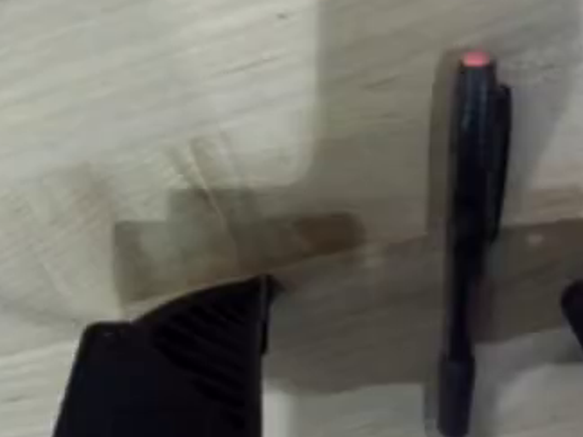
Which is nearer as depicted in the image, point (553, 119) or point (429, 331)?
point (553, 119)

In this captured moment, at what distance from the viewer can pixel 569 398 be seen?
23.5cm

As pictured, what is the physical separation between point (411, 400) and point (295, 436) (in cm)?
4.3

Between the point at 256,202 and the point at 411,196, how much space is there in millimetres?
47

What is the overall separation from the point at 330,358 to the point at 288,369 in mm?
15

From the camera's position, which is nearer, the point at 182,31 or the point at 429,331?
the point at 182,31

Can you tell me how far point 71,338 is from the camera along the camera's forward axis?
0.686 ft

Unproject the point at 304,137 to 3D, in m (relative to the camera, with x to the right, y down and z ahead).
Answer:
(0.004, -0.023, 0.190)

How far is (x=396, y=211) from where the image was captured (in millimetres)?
201

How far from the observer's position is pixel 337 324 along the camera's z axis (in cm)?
21.6

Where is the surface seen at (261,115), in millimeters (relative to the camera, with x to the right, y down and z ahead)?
(-9, -29, 187)

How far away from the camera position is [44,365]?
0.212 m

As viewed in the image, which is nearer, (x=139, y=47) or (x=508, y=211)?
(x=139, y=47)

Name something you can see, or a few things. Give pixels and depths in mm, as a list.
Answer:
- thin black pen [468, 238]: 202 mm

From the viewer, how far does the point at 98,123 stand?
183 millimetres

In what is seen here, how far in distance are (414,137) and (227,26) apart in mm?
62

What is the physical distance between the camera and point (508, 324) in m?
0.221

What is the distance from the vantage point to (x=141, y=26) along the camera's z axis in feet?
0.574
